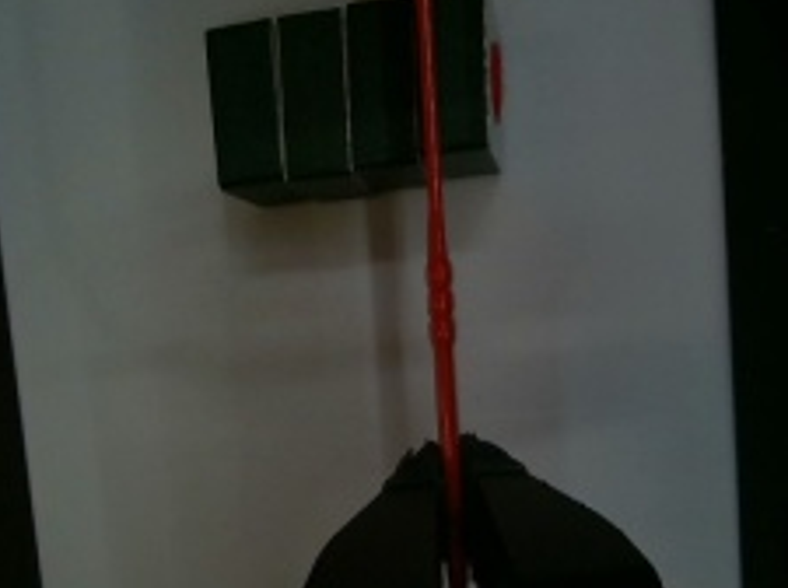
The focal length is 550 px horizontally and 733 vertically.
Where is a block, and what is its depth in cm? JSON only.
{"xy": [243, 61], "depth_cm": 14.9}
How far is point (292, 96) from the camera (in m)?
0.148
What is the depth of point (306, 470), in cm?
19.1
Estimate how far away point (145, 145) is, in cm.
18.9
